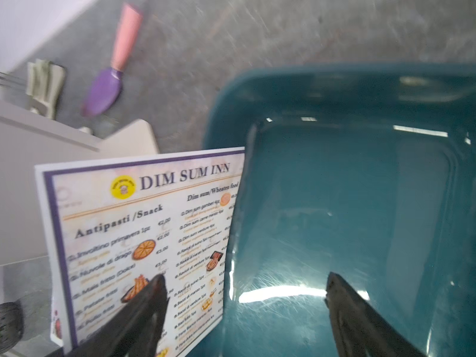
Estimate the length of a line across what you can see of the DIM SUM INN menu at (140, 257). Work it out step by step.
Physical size ≈ 13.0 cm
Edge pixels: (50, 266), (225, 250)
Size in the image = √((225 - 50)² + (266 - 250)²) = 176 px
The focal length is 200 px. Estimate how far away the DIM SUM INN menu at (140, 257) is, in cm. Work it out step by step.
Depth = focal length × physical size / size in the image = 200 × 13.0 / 176 = 14.8 cm
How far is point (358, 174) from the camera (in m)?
0.20
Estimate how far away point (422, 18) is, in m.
0.18
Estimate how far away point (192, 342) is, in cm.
19.4
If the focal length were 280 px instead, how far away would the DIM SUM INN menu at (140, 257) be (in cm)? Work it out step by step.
Depth = focal length × physical size / size in the image = 280 × 13.0 / 176 = 20.7 cm
